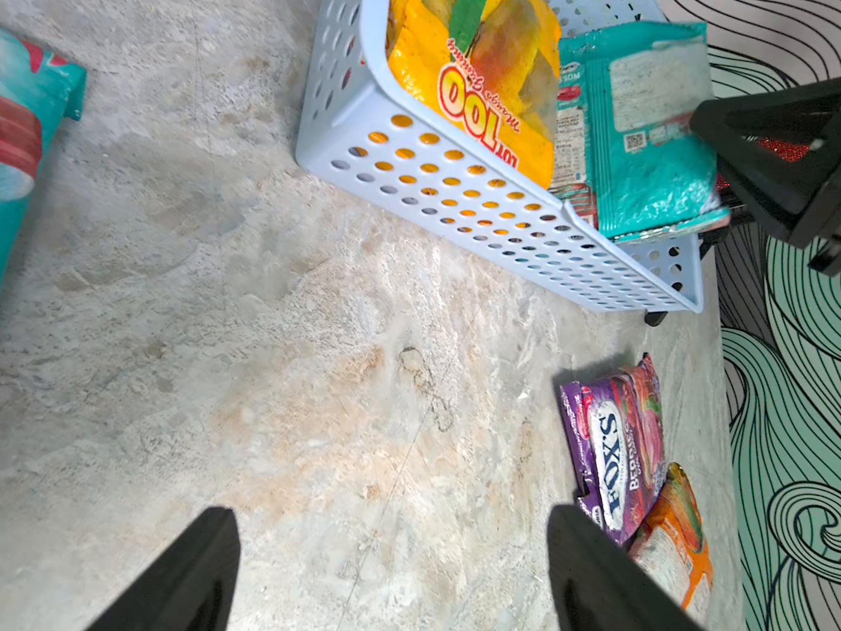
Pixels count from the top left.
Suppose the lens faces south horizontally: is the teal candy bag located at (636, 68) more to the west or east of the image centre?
West
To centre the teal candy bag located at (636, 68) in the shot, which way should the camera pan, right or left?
Right
